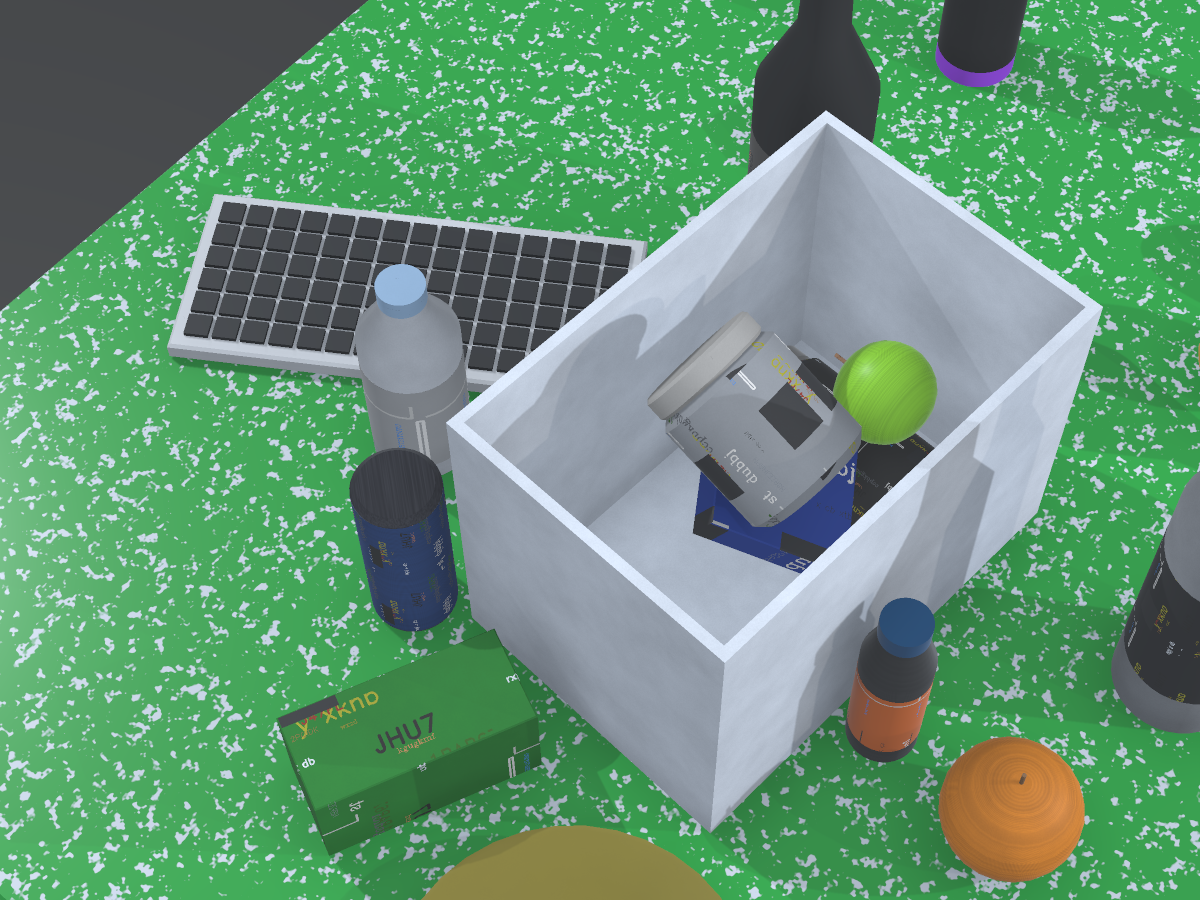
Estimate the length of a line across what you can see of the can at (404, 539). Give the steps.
Actual span ≈ 5.1 cm
Endpoints: (361, 548), (449, 530)
Span in pixels = √((449 − 361)² + (548 − 530)²) = 90 px
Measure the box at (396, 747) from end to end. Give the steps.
Actual span ≈ 13.5 cm
Endpoints: (301, 787), (526, 694)
Span in pixels = √((526 − 301)² + (787 − 694)²) = 243 px
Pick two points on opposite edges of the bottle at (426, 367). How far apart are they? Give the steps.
Actual span ≈ 6.2 cm
Endpoints: (361, 376), (464, 363)
Span in pixels = √((464 − 361)² + (376 − 363)²) = 104 px
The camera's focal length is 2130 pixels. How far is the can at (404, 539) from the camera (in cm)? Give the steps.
Distance from the camera = focal length × actual span / span in pixels = 2130 × 5.1 / 90 = 120.7 cm
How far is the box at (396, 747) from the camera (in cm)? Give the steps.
Distance from the camera = focal length × actual span / span in pixels = 2130 × 13.5 / 243 = 118.3 cm
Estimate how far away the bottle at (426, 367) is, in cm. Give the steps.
Distance from the camera = focal length × actual span / span in pixels = 2130 × 6.2 / 104 = 127.0 cm
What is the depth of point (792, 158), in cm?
122.1
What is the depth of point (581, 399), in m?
1.21
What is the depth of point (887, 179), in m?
1.22
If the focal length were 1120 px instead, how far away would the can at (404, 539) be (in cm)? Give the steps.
Distance from the camera = focal length × actual span / span in pixels = 1120 × 5.1 / 90 = 63.5 cm
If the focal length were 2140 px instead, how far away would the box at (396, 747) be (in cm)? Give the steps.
Distance from the camera = focal length × actual span / span in pixels = 2140 × 13.5 / 243 = 118.9 cm
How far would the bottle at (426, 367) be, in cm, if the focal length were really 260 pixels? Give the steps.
Distance from the camera = focal length × actual span / span in pixels = 260 × 6.2 / 104 = 15.5 cm
